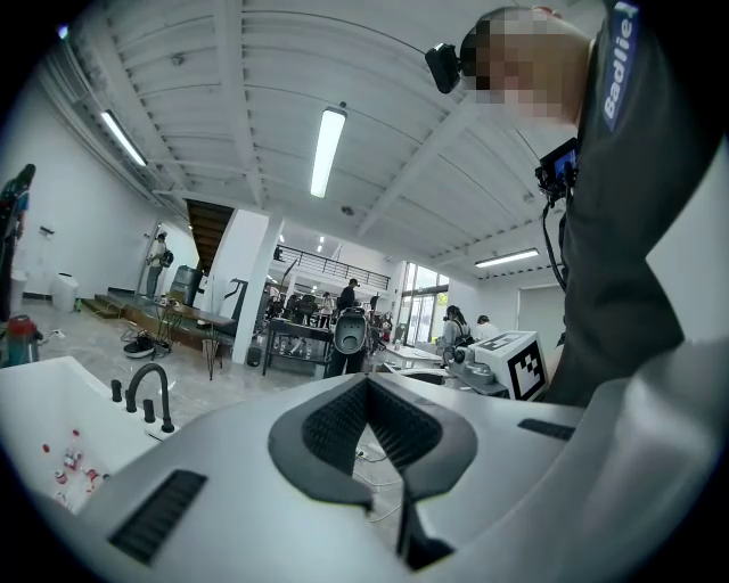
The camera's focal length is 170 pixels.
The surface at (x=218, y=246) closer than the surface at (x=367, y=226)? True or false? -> False
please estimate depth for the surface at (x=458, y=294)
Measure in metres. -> 4.85
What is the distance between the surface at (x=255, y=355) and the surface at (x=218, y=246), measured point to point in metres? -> 3.15
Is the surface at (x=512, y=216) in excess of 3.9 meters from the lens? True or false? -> False
